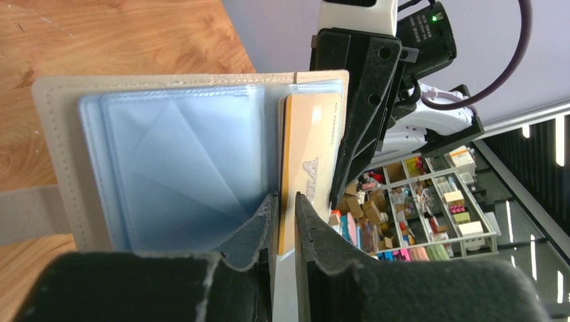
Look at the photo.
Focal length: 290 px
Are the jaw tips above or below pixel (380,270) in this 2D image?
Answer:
Above
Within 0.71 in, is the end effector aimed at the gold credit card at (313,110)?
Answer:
No
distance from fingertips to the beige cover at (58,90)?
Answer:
4.0 in
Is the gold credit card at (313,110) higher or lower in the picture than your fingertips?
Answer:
Higher
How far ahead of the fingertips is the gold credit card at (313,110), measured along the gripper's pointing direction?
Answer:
1.1 in
